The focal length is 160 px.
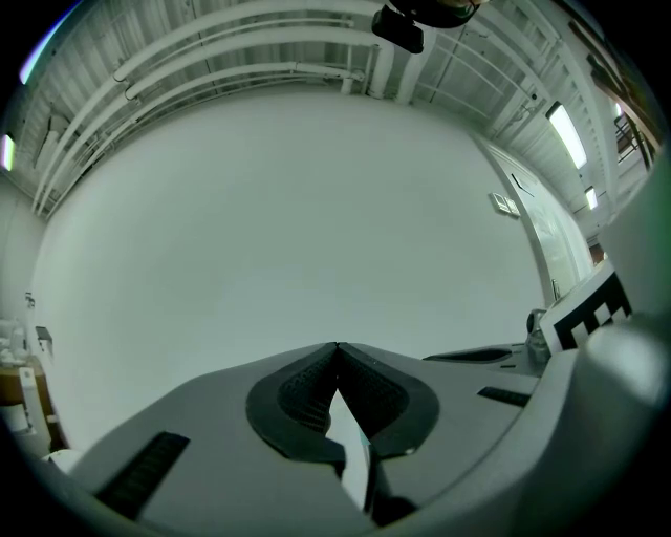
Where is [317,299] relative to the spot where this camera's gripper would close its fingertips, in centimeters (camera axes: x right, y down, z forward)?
(-4.1, 0.2, 17.0)

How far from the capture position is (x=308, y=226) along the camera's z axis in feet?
1.060

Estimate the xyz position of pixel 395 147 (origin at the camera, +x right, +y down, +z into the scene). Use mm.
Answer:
(219, -441, 473)

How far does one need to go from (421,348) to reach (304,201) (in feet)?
1.324

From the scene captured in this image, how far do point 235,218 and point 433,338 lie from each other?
505 mm

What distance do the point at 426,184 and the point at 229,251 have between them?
22.46 inches

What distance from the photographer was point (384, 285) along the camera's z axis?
30.1 centimetres

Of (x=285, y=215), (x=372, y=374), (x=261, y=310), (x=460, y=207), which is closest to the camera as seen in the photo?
(x=372, y=374)

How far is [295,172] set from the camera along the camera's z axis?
376 millimetres

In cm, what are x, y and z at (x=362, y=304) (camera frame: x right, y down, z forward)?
(4.9, 6.7, 28.5)

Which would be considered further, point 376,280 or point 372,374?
point 376,280

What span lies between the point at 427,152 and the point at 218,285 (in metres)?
0.813

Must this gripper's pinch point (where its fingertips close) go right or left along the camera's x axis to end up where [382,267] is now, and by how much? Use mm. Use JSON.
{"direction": "right", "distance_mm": 86}

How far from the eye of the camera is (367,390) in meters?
0.073

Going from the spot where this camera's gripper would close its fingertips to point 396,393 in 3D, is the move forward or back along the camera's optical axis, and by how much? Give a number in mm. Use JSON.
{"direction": "back", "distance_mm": 55}

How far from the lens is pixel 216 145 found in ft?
1.346

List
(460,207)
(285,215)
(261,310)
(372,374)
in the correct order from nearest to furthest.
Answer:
(372,374) < (261,310) < (285,215) < (460,207)

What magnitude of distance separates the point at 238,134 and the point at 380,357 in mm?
762

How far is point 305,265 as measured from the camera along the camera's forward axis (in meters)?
0.296

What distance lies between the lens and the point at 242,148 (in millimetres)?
404

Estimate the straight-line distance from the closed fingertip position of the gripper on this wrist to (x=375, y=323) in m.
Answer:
0.187

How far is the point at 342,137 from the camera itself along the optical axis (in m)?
0.453

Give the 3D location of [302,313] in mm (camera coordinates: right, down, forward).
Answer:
(-58, 79, 270)

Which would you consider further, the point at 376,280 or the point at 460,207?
the point at 460,207

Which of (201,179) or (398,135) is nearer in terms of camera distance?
(201,179)

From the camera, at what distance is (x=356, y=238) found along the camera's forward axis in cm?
32.5

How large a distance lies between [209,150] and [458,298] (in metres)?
0.905
